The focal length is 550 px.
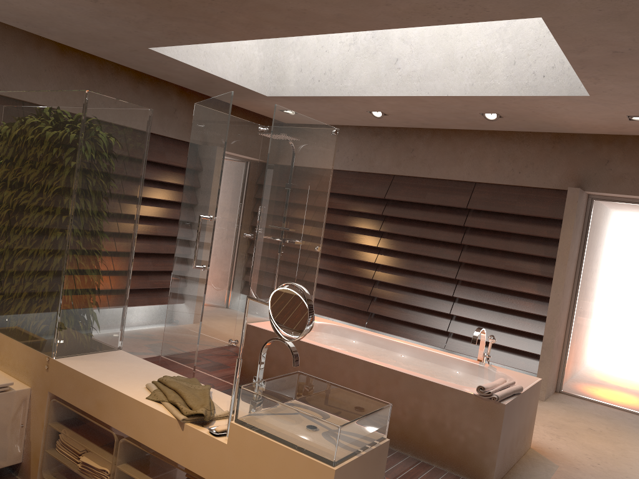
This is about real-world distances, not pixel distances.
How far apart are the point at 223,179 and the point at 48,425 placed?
298cm

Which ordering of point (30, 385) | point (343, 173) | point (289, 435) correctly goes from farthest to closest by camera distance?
point (343, 173) > point (30, 385) > point (289, 435)

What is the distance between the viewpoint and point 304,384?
6.91ft

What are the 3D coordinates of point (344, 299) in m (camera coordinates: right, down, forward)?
(0.30, 0.72, 6.65)

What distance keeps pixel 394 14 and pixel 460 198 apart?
333 centimetres

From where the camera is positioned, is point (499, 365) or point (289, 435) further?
point (499, 365)

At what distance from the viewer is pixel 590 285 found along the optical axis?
17.9ft

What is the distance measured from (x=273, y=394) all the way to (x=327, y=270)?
4.88 meters

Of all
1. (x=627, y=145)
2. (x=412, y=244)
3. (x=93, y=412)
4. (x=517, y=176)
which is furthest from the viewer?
(x=412, y=244)

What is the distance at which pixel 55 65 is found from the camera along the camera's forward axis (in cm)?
478

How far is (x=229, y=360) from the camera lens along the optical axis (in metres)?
4.99

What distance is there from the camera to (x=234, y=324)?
5.52 m

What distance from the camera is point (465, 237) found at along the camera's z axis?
19.2 feet

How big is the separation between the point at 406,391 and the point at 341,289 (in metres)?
3.28

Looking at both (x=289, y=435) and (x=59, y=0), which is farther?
(x=59, y=0)

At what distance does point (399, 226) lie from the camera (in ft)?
20.6

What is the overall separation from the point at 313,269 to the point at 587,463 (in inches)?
101

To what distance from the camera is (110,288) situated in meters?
2.65

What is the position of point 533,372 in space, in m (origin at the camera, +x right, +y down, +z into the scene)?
(2.08, 1.29, 5.37)

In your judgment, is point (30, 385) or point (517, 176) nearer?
point (30, 385)

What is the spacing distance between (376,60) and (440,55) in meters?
0.59

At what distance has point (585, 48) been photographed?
9.68 feet

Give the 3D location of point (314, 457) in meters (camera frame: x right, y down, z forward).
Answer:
(-0.02, 0.66, 1.67)
